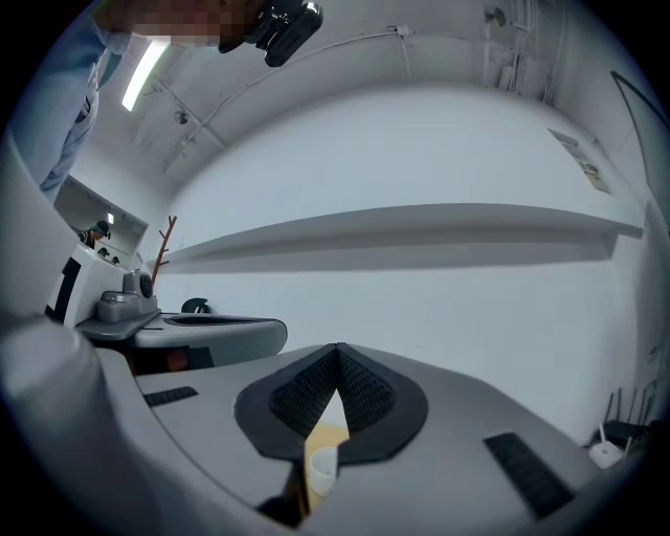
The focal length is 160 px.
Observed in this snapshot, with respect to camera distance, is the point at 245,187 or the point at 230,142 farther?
the point at 230,142

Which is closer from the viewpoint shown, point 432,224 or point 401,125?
point 432,224

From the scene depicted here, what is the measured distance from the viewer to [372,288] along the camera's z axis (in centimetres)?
57.3

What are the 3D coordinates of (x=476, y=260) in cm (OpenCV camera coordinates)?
(52.4, -2.3, 47.6)

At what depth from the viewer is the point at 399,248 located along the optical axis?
59.0cm

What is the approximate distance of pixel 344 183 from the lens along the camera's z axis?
573 millimetres

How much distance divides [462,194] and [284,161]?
2.929ft

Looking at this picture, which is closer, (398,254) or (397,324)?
(397,324)

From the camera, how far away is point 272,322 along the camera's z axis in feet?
0.381

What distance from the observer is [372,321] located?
0.532 meters

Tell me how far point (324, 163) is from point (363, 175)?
0.234m

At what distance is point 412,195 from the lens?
463 millimetres

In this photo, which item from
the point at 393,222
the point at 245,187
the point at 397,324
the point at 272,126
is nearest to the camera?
the point at 397,324

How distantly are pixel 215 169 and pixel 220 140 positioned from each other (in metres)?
0.774

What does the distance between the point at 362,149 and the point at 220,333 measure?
822mm

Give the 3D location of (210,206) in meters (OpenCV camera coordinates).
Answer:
(-0.929, -0.442, 0.947)

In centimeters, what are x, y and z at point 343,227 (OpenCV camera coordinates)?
(2.9, -15.4, 61.6)

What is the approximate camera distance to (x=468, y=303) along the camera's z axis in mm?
444

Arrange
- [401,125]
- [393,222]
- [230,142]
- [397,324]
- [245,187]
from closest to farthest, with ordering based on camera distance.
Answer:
1. [397,324]
2. [393,222]
3. [401,125]
4. [245,187]
5. [230,142]

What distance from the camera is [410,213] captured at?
0.489 m

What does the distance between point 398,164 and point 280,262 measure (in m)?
0.678

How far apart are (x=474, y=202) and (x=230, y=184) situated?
1.388 meters

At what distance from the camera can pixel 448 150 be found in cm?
48.5
